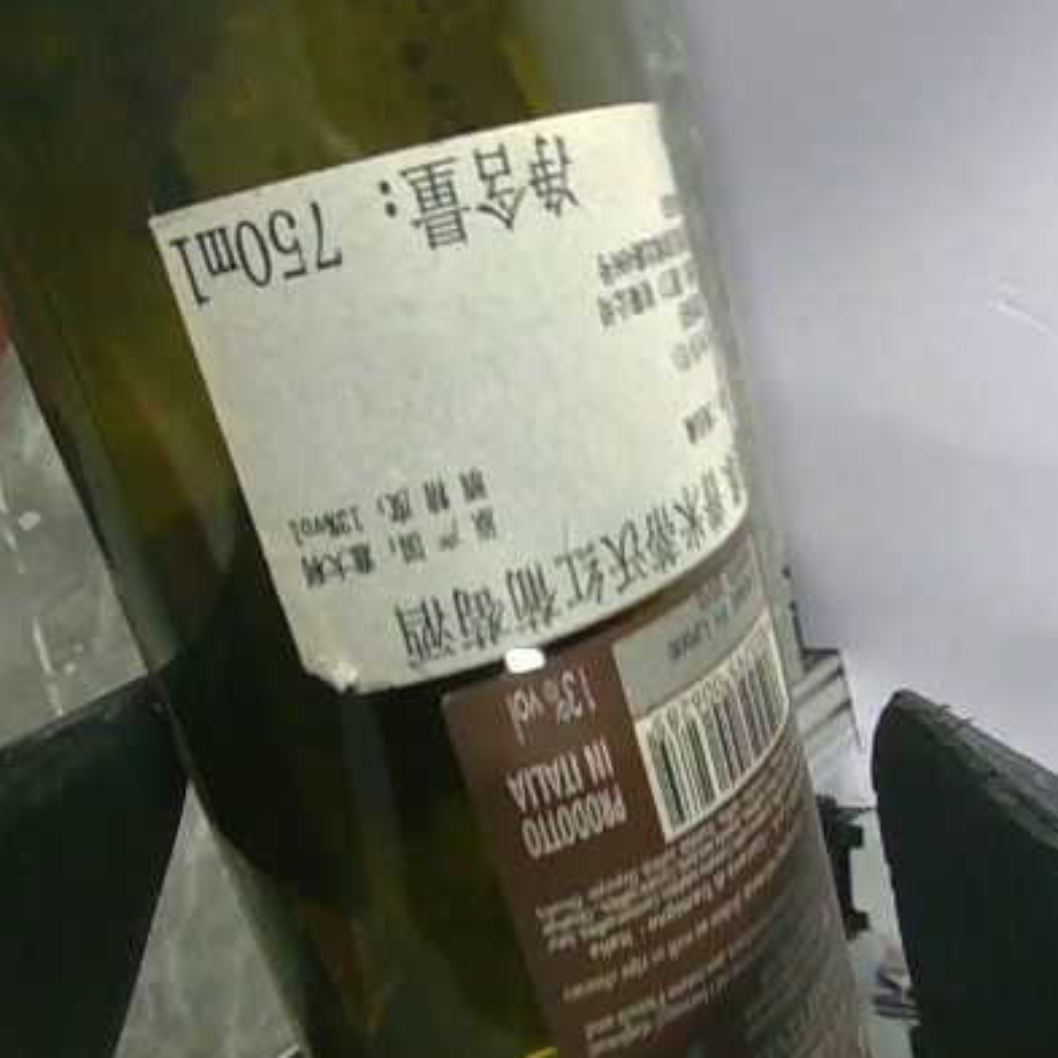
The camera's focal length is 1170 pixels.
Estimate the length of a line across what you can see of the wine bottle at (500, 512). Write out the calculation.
Real size ≈ 6.3 cm
Edges: (135, 629), (732, 439)
Size in pixels = sqrt((732 - 135)^2 + (629 - 439)^2) = 627 px
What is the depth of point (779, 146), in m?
0.907
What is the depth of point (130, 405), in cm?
10.5
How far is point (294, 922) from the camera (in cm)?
11.9
